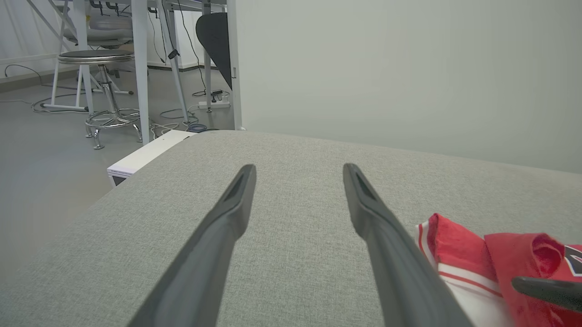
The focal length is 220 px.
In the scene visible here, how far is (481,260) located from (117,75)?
3.102 metres

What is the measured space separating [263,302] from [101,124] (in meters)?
1.425

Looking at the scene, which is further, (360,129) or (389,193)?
(360,129)

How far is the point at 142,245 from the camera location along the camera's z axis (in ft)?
0.826

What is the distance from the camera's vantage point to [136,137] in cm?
129.6

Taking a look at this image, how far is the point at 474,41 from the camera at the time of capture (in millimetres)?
544

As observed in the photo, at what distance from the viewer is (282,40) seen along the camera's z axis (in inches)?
25.91

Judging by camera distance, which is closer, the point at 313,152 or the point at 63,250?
the point at 63,250

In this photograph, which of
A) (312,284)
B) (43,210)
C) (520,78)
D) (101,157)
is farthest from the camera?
(101,157)

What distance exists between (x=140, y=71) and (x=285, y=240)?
42.38 inches

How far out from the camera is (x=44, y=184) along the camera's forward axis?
0.901 metres

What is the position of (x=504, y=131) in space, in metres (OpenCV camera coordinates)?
(0.625, -0.072, 0.626)

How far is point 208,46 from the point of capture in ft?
4.127

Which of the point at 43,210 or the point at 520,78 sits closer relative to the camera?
the point at 520,78

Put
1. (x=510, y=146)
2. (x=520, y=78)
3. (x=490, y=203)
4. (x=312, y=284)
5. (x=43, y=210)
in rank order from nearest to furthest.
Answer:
(x=312, y=284), (x=490, y=203), (x=520, y=78), (x=510, y=146), (x=43, y=210)

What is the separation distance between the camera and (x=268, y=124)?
81.5cm

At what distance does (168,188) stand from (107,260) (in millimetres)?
125

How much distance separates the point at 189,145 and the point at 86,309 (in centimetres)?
33.3

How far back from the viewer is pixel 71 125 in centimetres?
141.8

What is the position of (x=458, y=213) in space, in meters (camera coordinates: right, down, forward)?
(0.235, 0.081, 0.305)

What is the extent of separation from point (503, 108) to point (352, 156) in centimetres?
51.8

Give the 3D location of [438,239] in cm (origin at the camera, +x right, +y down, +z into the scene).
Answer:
(15.2, 8.5, 22.4)

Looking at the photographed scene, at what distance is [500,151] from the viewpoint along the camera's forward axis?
0.655 metres
